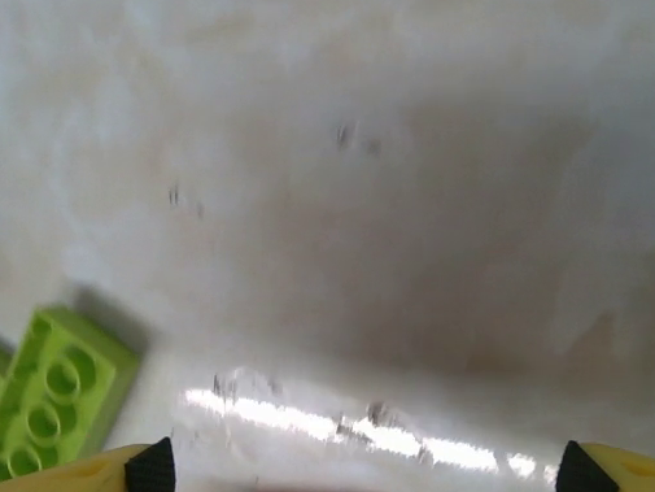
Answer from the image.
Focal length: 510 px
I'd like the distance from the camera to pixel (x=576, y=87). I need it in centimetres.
11.4 centimetres
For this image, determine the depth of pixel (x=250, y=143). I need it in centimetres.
14.0 centimetres
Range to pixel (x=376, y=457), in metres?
0.133 metres
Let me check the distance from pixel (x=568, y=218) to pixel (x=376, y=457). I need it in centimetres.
7.8 centimetres
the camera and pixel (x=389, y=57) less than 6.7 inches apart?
Yes
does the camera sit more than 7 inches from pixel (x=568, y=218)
No
